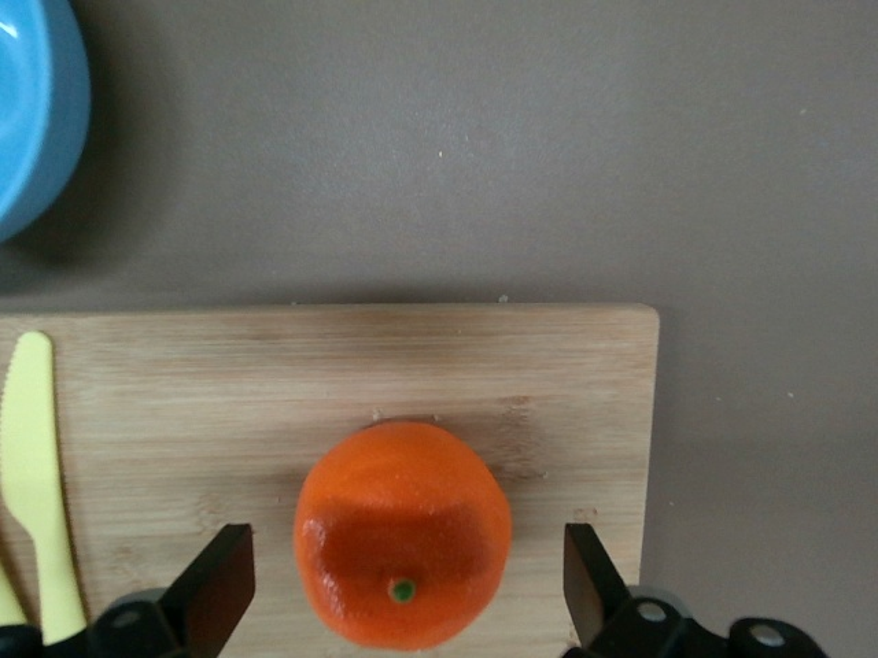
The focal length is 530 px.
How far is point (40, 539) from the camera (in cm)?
20.5
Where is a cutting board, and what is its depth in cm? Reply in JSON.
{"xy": [199, 414], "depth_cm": 20.4}
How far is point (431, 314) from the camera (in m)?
0.203
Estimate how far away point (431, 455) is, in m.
0.176
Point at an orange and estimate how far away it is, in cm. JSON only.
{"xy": [404, 527], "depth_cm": 16.1}
